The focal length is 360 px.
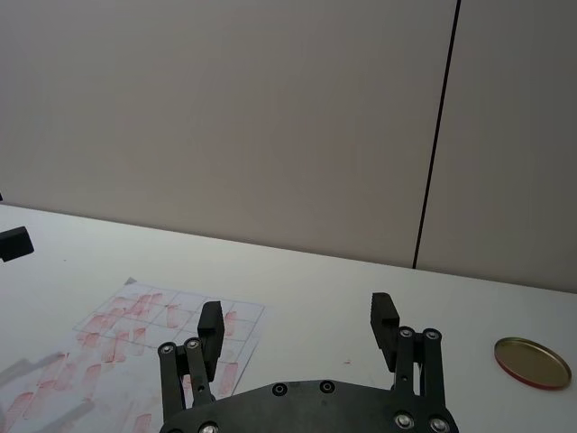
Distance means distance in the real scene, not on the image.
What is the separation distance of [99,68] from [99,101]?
0.050m

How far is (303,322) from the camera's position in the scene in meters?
0.409

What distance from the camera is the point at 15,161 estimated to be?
25.76 inches

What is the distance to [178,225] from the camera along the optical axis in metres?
0.607

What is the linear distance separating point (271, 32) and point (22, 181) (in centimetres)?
56.1

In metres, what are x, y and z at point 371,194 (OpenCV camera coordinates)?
(0.117, -0.031, 0.490)

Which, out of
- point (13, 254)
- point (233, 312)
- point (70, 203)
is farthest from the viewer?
point (70, 203)

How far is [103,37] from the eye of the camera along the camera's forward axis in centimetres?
51.4

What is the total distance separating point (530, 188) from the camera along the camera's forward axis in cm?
42.9

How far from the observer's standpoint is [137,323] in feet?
1.311

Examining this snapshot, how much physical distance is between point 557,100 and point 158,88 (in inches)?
20.08

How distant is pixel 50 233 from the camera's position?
599mm

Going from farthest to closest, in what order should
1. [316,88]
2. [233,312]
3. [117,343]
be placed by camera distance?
[316,88] > [233,312] > [117,343]

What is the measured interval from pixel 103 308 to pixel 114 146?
0.285 metres

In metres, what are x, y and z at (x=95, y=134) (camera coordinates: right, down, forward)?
(-0.317, -0.136, 0.584)

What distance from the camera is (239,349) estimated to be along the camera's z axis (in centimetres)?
36.9

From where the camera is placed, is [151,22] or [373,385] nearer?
[373,385]

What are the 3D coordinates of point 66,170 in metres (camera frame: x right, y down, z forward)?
(-0.393, -0.083, 0.627)

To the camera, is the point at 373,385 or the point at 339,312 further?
the point at 339,312

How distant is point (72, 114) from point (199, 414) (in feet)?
2.061

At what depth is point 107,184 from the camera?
616 mm

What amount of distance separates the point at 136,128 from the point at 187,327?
0.334m
